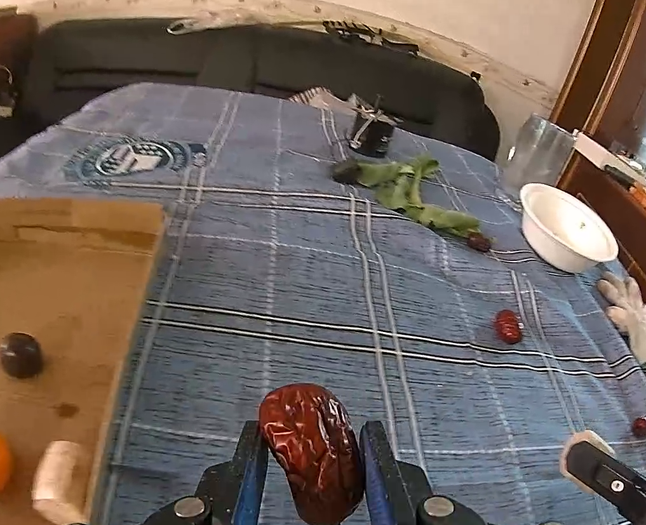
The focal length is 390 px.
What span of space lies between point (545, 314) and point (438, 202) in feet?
0.648

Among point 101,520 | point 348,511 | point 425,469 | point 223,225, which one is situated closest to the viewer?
point 348,511

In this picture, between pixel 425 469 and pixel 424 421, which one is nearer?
pixel 425 469

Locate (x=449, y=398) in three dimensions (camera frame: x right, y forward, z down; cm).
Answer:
(8.0, 22.5, 8.3)

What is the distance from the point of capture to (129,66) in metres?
1.153

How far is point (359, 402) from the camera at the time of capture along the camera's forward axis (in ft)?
0.684

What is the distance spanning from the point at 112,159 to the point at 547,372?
0.464 meters

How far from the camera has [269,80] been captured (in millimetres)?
1205

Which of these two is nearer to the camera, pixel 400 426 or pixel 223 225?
pixel 400 426

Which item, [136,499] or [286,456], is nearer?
[286,456]

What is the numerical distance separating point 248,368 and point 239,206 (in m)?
0.170

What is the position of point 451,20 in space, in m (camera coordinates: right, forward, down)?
(0.497, 1.274, -0.979)

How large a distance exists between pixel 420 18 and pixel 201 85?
856 mm

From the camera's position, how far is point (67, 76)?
3.716ft

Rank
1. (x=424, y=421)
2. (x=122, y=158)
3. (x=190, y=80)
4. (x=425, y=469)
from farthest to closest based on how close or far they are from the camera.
(x=190, y=80), (x=122, y=158), (x=424, y=421), (x=425, y=469)

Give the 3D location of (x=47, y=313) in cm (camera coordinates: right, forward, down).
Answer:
(-16.7, 19.4, 2.4)

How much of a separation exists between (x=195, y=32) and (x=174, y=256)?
1230mm

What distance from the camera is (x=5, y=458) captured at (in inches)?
4.25

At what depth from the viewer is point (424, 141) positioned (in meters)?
0.647

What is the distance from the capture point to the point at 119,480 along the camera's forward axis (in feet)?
0.451

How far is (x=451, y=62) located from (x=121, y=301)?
5.052 feet

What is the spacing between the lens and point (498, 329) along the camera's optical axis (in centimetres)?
28.9

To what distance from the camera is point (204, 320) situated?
22.8cm
